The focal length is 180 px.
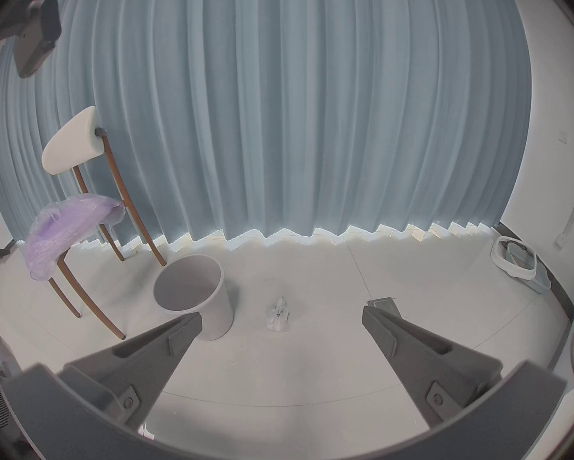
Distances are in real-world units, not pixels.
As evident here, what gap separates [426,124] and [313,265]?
84.6 centimetres

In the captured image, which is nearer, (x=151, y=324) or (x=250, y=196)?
(x=151, y=324)

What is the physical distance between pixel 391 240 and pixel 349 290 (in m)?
0.447

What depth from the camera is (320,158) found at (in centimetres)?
71.2

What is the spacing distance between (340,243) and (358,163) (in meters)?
0.413

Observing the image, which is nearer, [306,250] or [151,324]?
[151,324]

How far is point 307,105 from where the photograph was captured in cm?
58.6

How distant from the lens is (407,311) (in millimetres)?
569

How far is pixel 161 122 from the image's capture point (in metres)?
0.562

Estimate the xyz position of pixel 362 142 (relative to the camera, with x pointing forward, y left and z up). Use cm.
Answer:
(67.4, -32.3, 37.4)

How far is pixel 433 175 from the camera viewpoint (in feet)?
2.369

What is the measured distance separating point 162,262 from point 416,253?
1331 mm

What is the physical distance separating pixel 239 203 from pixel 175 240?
46.3cm

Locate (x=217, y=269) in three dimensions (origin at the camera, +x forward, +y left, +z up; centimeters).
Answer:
(53.7, 22.3, -12.6)

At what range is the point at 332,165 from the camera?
74.9 centimetres

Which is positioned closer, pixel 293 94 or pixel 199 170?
pixel 293 94

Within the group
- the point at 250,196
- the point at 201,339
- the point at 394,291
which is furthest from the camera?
the point at 250,196

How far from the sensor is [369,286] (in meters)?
0.684

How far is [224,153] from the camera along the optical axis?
71.1 cm

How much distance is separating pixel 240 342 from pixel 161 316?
0.352 metres

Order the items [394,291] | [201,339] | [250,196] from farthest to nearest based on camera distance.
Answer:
[250,196] > [394,291] > [201,339]

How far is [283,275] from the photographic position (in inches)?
30.12

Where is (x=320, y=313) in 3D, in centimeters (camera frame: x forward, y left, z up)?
(60.7, -12.5, -30.6)
